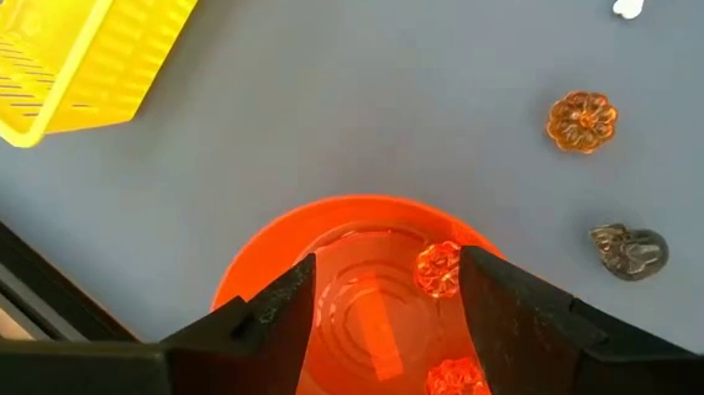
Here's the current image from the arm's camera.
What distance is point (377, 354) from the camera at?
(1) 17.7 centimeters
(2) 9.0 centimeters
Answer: (1)
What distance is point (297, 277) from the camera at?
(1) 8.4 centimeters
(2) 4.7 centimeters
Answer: (1)
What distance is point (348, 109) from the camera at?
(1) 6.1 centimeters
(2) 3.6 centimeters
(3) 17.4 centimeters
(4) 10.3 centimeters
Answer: (3)
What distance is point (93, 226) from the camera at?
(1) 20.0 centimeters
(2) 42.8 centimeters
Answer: (1)
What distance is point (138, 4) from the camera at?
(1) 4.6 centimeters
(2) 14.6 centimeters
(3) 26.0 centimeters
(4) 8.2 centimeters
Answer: (2)
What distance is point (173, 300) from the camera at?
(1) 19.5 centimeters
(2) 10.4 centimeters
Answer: (1)
